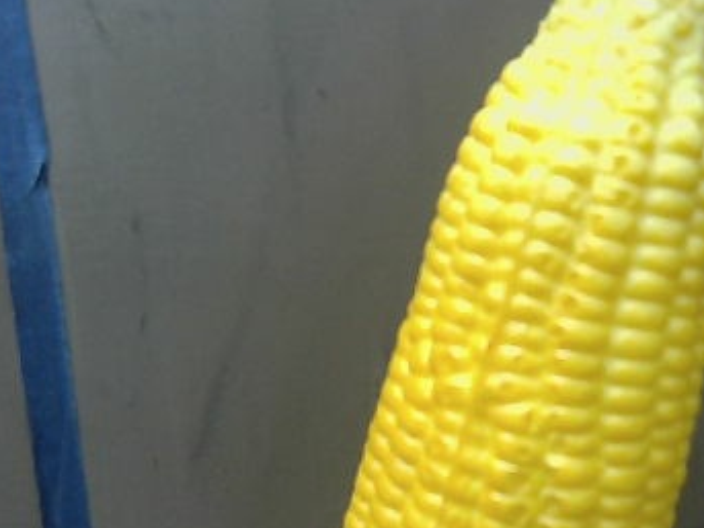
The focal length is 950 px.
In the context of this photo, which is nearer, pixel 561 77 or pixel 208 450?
pixel 561 77

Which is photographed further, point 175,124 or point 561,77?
point 175,124

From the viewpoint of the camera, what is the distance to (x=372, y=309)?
0.549 ft

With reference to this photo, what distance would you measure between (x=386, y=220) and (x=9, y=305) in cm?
7.2

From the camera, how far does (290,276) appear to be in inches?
6.63

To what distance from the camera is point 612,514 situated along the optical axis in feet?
0.416

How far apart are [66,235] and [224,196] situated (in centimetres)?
3.0

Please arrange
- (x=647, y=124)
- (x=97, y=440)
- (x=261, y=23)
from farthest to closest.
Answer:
(x=97, y=440)
(x=261, y=23)
(x=647, y=124)

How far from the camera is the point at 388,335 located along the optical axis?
16.8 centimetres

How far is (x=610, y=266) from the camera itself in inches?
4.78

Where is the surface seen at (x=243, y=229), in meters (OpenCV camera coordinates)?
(-0.019, -0.006, 0.168)

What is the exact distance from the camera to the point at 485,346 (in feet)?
0.414

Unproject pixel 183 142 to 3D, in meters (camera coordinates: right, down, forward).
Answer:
(-0.029, -0.021, 0.166)

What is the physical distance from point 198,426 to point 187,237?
0.036 meters

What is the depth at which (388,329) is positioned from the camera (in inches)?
6.61

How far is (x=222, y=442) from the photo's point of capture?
0.583 feet

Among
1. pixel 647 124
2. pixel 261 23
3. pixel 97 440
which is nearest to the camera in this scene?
pixel 647 124

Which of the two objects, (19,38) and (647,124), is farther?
(19,38)

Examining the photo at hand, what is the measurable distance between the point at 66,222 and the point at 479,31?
3.14 inches

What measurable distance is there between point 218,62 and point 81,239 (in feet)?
0.134

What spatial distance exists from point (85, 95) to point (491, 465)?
95 mm

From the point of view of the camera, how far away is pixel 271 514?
180mm

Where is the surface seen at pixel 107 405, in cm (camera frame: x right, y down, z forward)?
(-4.5, 2.6, 18.0)
